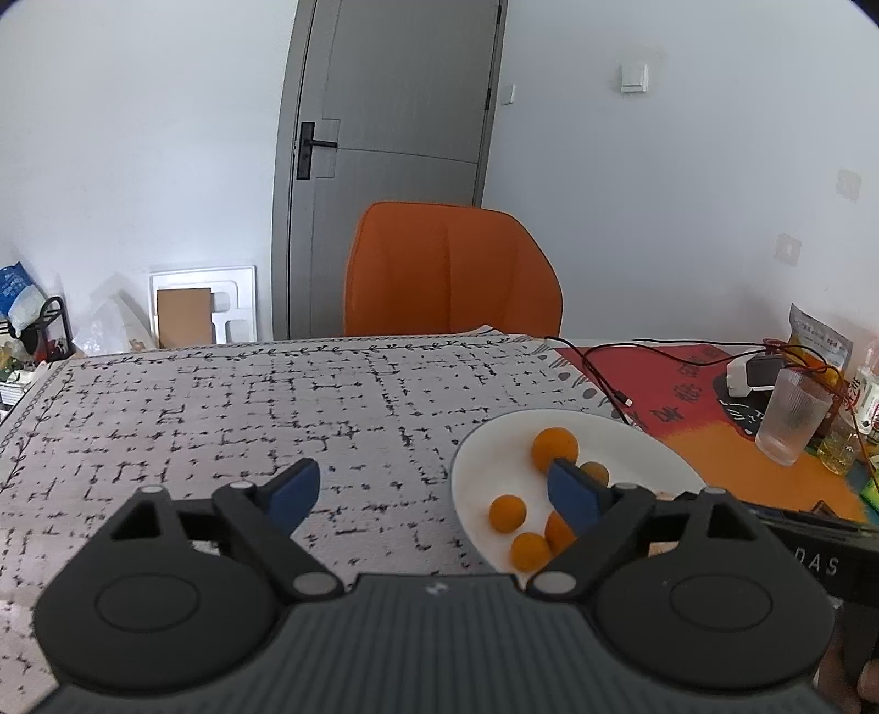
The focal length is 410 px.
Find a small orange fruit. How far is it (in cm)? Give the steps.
Position in the image: (556, 442)
Endpoints: (531, 458), (575, 438)
Apparent size = sqrt((575 - 531)^2 + (458 - 438)^2) = 48 px
True size: about 3.8 cm
Distance = focal length * true size / apparent size = 410 * 3.8 / 48 = 32.5 cm
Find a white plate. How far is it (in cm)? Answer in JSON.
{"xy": [493, 462], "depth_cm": 29.6}
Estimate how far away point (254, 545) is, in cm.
6.7
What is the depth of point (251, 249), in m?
1.482
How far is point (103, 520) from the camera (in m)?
0.196
